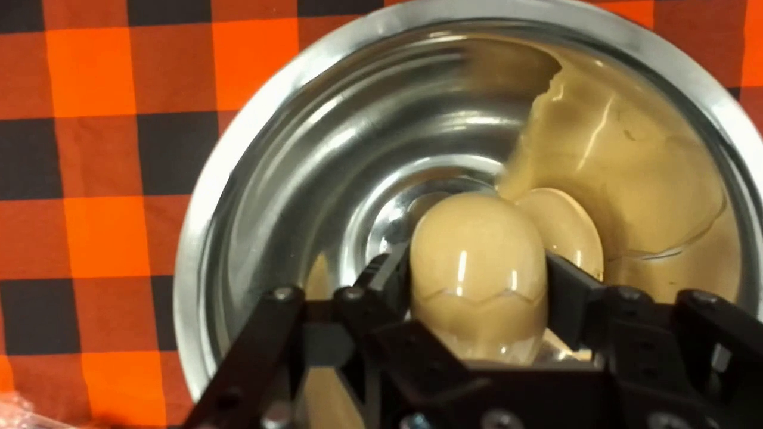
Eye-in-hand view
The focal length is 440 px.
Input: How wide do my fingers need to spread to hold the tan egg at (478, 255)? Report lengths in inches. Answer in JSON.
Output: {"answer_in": 1.7}
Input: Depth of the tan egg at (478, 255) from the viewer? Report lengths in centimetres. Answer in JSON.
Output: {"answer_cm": 13.8}
